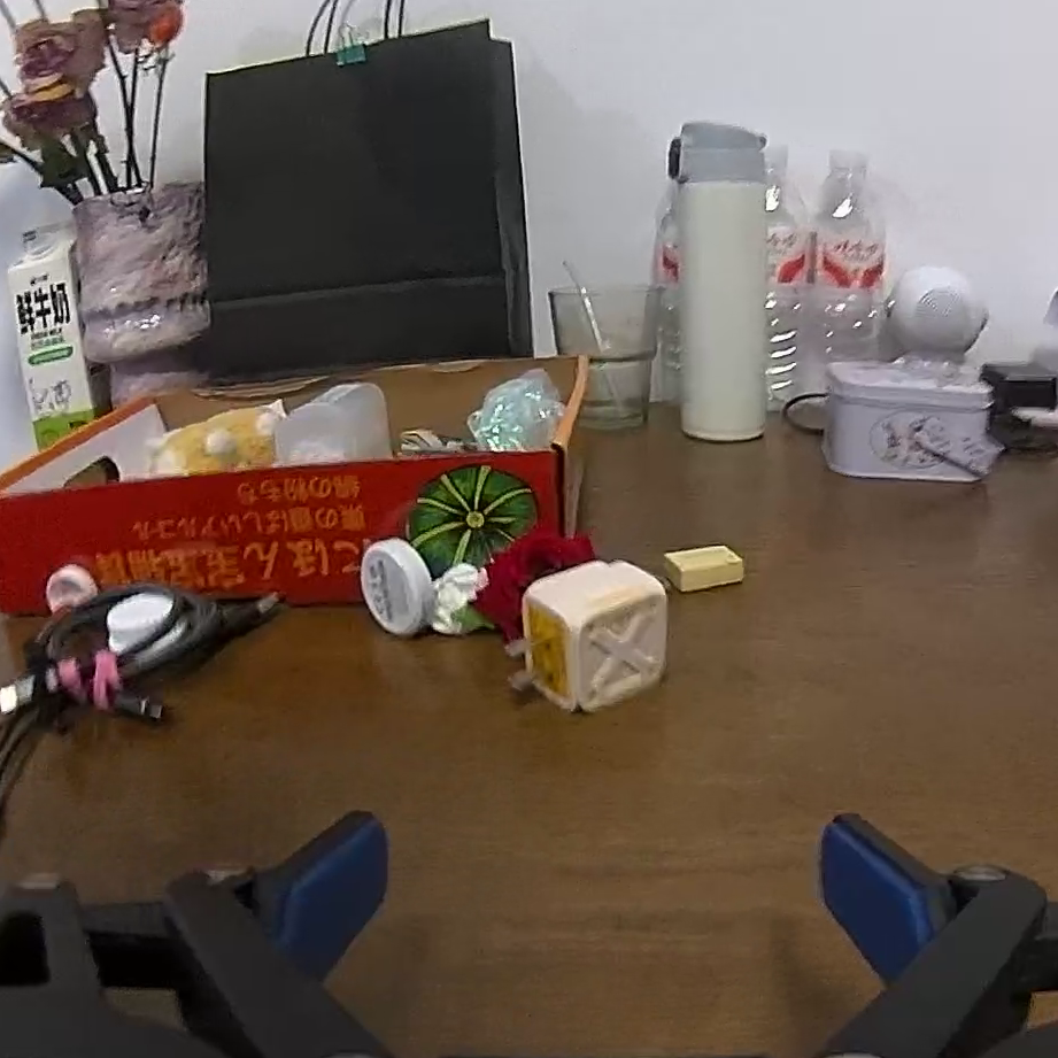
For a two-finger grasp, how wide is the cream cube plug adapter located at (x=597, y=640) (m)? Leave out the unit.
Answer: 0.050
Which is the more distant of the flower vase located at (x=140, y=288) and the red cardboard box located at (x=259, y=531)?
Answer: flower vase
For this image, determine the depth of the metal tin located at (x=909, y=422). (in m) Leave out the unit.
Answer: 0.501
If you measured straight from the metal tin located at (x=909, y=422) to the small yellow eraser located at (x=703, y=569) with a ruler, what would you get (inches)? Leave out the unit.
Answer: 8.6
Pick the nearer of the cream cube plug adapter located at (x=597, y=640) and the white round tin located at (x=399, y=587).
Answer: cream cube plug adapter
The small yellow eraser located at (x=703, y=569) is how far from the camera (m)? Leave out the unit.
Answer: 0.373
